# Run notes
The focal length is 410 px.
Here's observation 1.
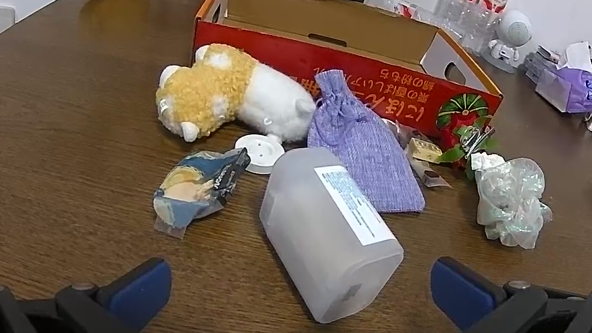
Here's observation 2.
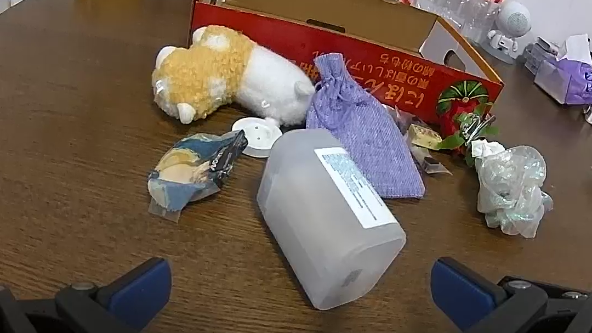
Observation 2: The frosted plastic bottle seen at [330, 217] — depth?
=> That's 193 millimetres.
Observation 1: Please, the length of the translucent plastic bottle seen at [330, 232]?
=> 96 millimetres end to end.
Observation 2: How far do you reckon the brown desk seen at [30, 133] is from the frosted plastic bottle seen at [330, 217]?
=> 230 millimetres
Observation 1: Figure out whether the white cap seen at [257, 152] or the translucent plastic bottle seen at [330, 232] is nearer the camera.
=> The translucent plastic bottle is the nearer one.
